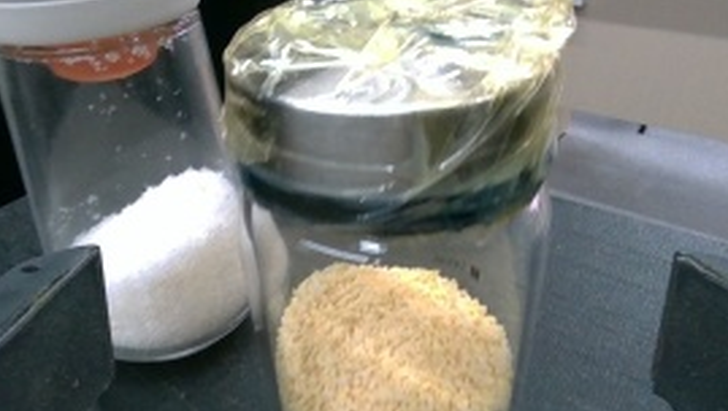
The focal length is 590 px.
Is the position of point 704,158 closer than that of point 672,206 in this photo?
No

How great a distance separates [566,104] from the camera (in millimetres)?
1626

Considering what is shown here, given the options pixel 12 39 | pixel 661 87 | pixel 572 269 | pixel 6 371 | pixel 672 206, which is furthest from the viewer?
pixel 672 206

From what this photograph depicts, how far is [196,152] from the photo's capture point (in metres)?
0.157

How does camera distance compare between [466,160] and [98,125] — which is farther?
[98,125]

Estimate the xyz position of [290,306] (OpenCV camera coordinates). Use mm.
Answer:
(-13, 18, 105)

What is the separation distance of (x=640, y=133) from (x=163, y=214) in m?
2.364

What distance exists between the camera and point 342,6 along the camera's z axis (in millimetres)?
94

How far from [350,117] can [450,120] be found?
14mm

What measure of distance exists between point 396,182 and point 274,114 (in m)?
0.020

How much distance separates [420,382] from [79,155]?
3.91 inches

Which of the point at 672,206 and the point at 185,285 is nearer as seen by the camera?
the point at 185,285

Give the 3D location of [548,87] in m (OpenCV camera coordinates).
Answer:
(0.027, -0.017, 0.090)

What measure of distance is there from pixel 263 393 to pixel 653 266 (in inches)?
5.78

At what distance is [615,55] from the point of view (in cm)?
149.9

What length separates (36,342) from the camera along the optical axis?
0.231 ft

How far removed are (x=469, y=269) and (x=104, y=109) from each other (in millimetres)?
96

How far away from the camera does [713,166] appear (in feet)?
6.673

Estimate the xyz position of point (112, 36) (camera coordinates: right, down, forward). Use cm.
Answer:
(-5.7, -3.8, 13.0)

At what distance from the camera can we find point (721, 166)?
2.033 metres

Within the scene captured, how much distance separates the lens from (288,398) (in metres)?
0.123

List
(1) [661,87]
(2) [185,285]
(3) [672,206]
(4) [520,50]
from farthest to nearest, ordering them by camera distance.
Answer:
(3) [672,206], (1) [661,87], (2) [185,285], (4) [520,50]

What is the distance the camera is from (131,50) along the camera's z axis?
134mm
